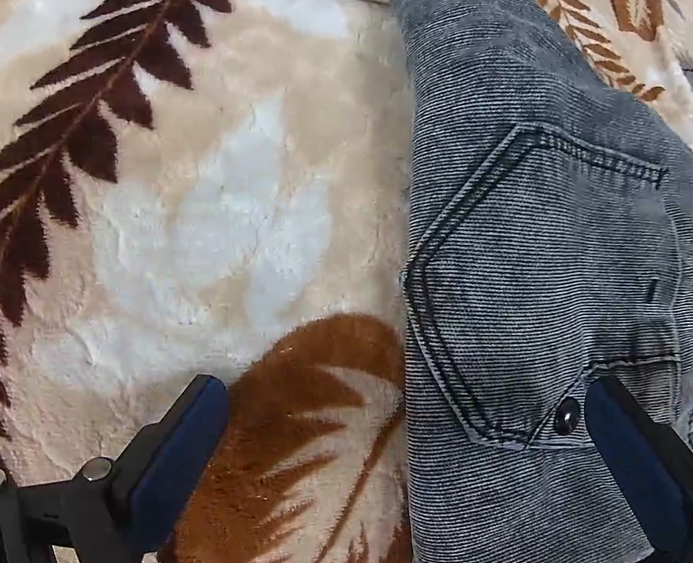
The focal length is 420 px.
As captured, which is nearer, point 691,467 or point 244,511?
point 691,467

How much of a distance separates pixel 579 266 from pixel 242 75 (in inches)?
5.43

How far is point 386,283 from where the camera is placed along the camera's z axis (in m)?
0.145

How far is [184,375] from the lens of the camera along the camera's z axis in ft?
0.376

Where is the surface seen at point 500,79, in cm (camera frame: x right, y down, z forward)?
(4.9, -6.6, 12.0)

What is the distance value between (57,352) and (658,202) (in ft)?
0.762

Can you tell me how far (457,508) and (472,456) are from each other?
1.8 cm

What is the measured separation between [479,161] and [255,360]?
91mm

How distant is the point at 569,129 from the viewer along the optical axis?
129 millimetres

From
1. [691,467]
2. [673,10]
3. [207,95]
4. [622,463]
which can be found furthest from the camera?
[673,10]

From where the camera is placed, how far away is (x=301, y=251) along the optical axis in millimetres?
135

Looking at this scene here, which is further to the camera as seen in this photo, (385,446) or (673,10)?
(673,10)

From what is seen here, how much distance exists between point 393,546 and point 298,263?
110 millimetres

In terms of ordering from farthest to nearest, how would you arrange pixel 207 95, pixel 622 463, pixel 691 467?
pixel 207 95 → pixel 622 463 → pixel 691 467

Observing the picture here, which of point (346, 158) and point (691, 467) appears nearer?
point (691, 467)

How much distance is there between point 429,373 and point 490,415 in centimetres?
2.4

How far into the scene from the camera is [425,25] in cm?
13.5

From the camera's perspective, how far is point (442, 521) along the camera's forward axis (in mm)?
118

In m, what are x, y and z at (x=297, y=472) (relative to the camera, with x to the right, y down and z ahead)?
(-0.017, 0.060, 0.124)

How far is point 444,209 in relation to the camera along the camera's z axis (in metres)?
0.127

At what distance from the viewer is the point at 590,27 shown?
0.824 feet

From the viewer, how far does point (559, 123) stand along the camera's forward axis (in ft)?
0.404

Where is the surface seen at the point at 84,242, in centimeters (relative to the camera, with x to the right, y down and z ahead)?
(-7.9, -1.0, 10.8)
